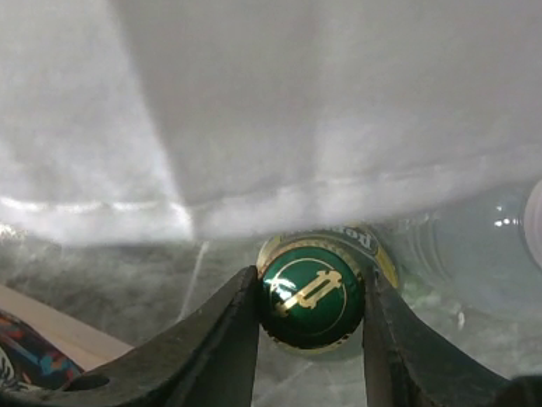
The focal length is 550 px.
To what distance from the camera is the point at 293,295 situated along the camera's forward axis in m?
0.123

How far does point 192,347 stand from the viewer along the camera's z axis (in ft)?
0.298

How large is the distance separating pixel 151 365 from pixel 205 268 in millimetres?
245

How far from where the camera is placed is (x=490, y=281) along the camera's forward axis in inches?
6.12

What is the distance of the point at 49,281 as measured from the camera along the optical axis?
0.341 m

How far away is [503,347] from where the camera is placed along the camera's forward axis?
302mm

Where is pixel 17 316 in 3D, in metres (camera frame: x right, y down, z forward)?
(-0.142, 0.064, 0.325)

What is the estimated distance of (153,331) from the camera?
33.1 cm

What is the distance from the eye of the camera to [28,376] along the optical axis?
9.89 inches

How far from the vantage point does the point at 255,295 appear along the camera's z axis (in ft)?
0.432

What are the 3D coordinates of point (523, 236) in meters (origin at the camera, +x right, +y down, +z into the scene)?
(0.062, 0.008, 0.130)

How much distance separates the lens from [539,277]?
0.135m

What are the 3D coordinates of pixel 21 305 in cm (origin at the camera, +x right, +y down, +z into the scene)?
(-14.4, 5.9, 33.4)

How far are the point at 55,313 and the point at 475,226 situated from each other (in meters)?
0.266

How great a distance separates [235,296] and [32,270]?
0.259m

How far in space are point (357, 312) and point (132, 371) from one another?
6.4cm

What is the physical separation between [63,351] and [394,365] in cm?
28.2
